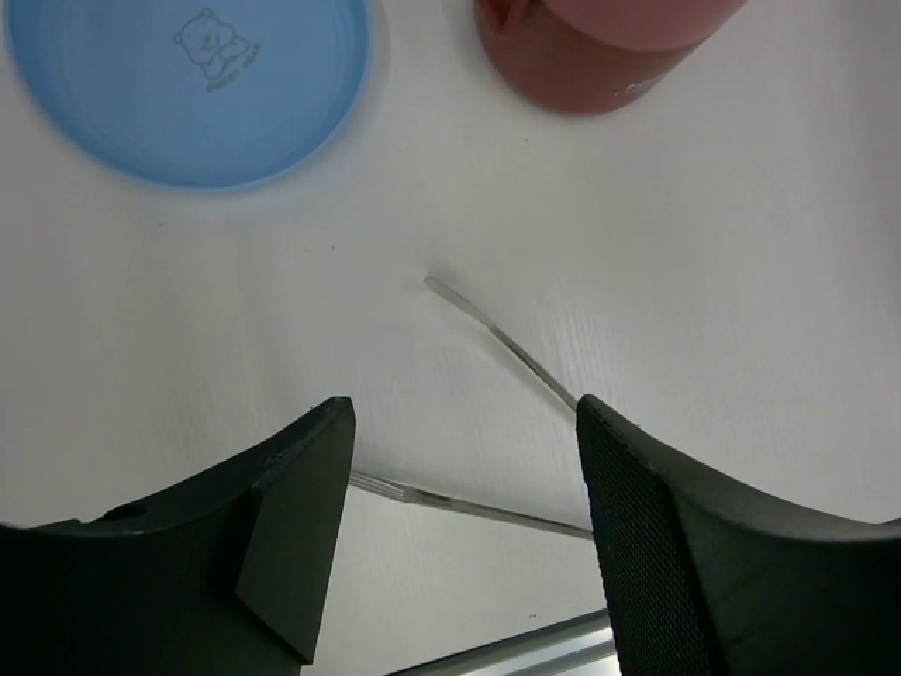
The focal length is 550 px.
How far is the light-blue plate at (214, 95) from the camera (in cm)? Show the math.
Real size ≈ 17.9 cm
Edges: (33, 95), (358, 95)
Size in the image = 358 - 33 = 325 px
Depth = focal length · real size / size in the image = 550 · 17.9 / 325 = 30.3 cm
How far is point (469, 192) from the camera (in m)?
0.364
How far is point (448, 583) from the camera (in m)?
0.350
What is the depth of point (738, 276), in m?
0.394
